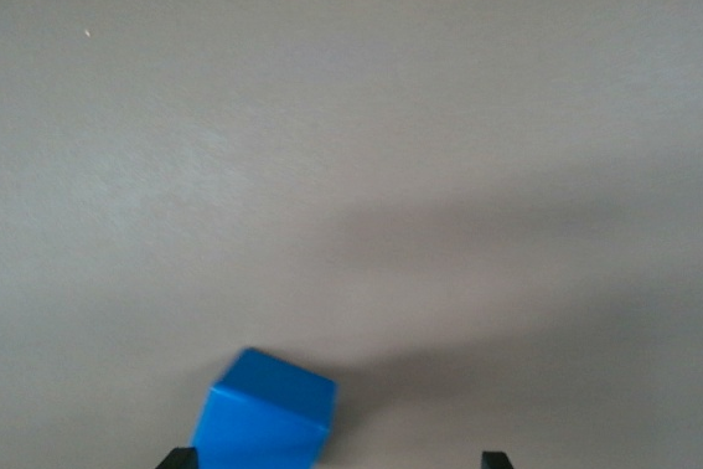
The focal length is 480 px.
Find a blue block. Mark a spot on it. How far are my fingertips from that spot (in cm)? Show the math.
Where the fingertips would meet: at (344, 463), depth ≈ 16.4 cm
Blue block: at (264, 423), depth ≈ 19.3 cm
Ahead = object depth - fingertip depth = 19.3 - 16.4 = 2.9 cm
Right of the fingertips ≈ -3.4 cm
Down from the fingertips ≈ -0.5 cm
Straight-line distance = √(ahead² + right² + down²) = √(2.9² + (-3.4)² + (-0.5)²) = 4.5 cm
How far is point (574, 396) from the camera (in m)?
0.244
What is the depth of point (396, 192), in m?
0.223
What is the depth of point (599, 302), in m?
0.234
